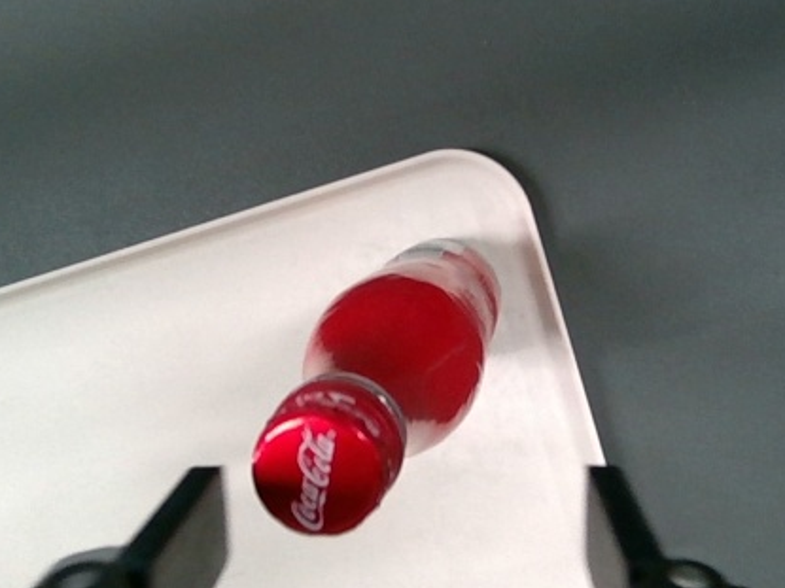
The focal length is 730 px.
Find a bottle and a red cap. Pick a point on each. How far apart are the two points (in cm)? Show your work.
Bottle: pixel (392, 363), depth ≈ 18.2 cm
Red cap: pixel (330, 447), depth ≈ 13.9 cm
Gap across the image ≈ 1.3 cm
Depth gap = 18.2 - 13.9 = 4.3 cm
Straight-line distance = √(gap across the image² + depth gap²) = √(1.3² + 4.3²) = 4.5 cm
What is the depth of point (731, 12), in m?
0.291
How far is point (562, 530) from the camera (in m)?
0.314
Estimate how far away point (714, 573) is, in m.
0.101
